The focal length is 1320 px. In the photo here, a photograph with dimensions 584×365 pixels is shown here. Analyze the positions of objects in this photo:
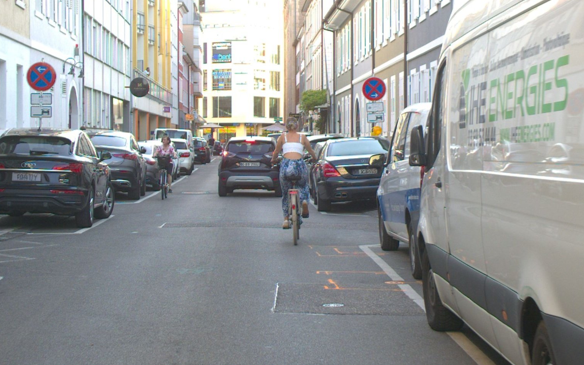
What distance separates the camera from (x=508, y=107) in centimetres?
689

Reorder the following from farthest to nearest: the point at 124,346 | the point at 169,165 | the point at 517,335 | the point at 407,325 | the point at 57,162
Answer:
the point at 169,165
the point at 57,162
the point at 407,325
the point at 124,346
the point at 517,335

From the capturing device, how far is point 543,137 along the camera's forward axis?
19.4 ft

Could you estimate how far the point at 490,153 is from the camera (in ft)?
23.9

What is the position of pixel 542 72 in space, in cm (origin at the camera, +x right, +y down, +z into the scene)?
(113, -49, 596)

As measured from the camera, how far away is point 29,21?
1395 inches

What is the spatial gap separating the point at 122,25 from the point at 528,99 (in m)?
54.1

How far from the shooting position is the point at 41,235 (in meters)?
20.3

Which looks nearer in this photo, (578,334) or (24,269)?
(578,334)

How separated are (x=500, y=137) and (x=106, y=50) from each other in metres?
48.2

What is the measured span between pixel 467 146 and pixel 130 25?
56047 millimetres

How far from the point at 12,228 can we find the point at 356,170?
7549 millimetres

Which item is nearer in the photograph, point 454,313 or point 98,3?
point 454,313

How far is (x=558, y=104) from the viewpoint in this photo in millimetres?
5610

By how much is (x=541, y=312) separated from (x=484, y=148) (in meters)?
1.65

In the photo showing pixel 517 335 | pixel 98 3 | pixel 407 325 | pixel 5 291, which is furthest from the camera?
pixel 98 3

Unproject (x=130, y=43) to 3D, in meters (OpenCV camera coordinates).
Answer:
(-7.98, -6.84, 64.77)

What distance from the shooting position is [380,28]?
56723mm

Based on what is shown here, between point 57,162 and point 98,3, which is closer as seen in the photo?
point 57,162

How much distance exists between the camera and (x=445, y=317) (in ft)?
33.2

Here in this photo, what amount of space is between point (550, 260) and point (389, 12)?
1913 inches

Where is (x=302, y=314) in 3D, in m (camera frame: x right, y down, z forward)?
(0.09, 1.12, 11.26)

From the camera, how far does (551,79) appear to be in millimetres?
5740
